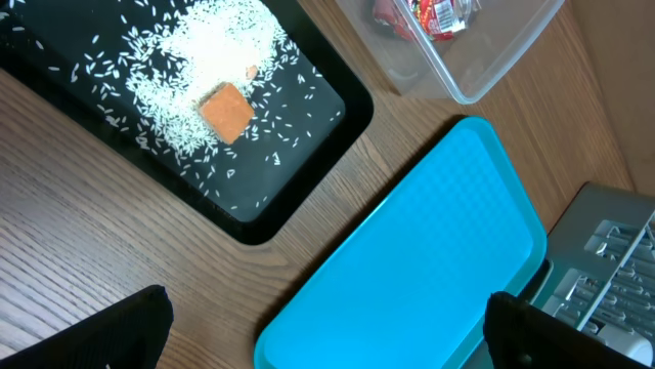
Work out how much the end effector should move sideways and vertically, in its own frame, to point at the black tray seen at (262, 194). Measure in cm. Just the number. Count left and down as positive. [+6.6, +8.3]
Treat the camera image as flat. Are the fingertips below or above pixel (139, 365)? above
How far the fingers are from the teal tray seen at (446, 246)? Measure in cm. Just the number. 39.6
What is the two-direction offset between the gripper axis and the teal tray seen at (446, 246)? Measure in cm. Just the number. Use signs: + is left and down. [-16.1, +20.2]
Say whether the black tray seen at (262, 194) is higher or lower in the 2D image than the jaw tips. higher
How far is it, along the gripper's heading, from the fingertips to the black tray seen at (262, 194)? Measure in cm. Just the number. 22.6
